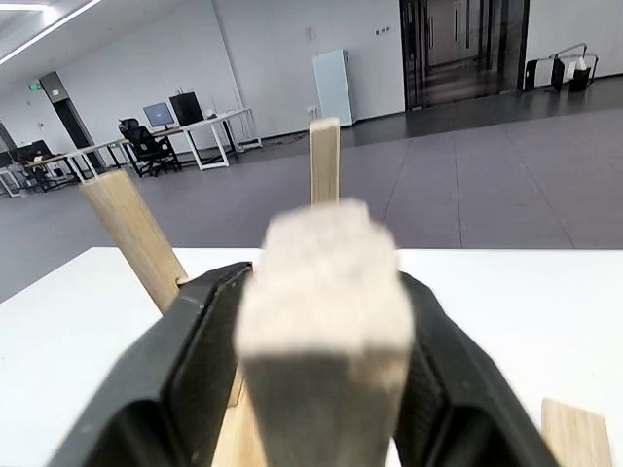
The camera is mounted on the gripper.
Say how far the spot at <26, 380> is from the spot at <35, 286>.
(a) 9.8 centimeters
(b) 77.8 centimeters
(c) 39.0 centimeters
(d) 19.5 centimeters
(c) 39.0 centimeters
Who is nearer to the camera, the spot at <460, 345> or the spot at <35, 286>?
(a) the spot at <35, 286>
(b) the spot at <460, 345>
(b) the spot at <460, 345>
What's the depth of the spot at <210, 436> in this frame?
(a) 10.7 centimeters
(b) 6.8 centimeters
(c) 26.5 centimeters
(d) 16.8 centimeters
(b) 6.8 centimeters
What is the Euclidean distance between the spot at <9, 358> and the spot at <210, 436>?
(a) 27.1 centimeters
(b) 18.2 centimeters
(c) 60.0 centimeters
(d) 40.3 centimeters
(c) 60.0 centimeters
